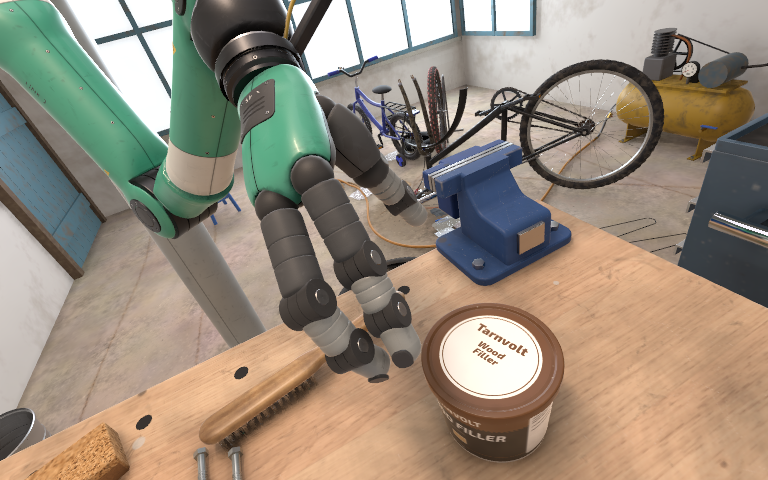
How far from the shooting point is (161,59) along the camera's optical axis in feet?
10.39

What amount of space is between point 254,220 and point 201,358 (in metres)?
1.27

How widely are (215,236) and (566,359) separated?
2.73 m

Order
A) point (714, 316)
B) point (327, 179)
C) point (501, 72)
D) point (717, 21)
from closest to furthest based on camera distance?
point (327, 179)
point (714, 316)
point (717, 21)
point (501, 72)

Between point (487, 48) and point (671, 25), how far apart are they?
1.86m

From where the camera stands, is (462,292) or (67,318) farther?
(67,318)

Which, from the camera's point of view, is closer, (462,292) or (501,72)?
(462,292)

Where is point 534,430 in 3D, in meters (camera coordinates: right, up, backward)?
(0.122, -0.154, -0.298)

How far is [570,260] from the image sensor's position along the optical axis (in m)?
0.51

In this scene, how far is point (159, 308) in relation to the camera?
213.7 cm

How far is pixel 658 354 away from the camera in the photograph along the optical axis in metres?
0.38

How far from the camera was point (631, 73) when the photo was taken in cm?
169.5

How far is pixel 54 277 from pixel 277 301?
5.536 ft

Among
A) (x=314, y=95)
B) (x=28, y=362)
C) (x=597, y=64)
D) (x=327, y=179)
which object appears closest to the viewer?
(x=327, y=179)

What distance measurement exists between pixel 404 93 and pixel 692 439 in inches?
84.16

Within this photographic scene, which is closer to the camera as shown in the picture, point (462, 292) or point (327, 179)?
point (327, 179)

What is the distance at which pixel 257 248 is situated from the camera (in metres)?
2.44

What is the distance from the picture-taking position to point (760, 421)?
31.0 cm

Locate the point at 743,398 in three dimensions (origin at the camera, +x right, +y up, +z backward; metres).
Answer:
(0.318, -0.140, -0.326)

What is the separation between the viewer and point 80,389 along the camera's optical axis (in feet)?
5.74

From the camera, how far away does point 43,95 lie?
1.617 feet

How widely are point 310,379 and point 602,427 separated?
1.001 feet

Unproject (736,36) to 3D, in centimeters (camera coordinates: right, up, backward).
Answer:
(202.5, 116.9, -211.9)
